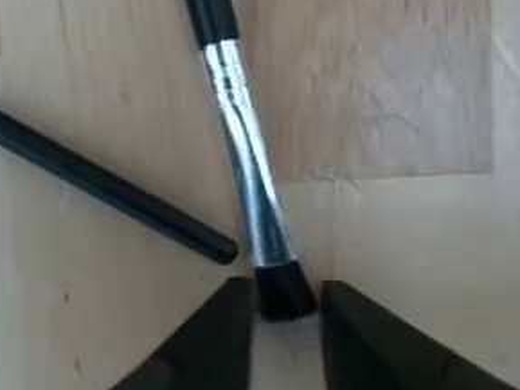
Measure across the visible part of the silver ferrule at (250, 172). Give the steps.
Real span ~ 3.8 cm
Opposite edges: (216, 43), (275, 265)
Span in the image = sqrt((275 - 216)**2 + (265 - 43)**2) = 230 px
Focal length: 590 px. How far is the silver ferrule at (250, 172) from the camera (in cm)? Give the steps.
Distance from the camera = focal length * real span / span in the image = 590 * 3.8 / 230 = 9.7 cm
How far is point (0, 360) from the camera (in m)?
0.10
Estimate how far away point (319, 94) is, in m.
0.10
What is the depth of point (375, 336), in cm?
8.0
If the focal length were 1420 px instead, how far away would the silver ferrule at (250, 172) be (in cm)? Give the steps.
Distance from the camera = focal length * real span / span in the image = 1420 * 3.8 / 230 = 23.5 cm
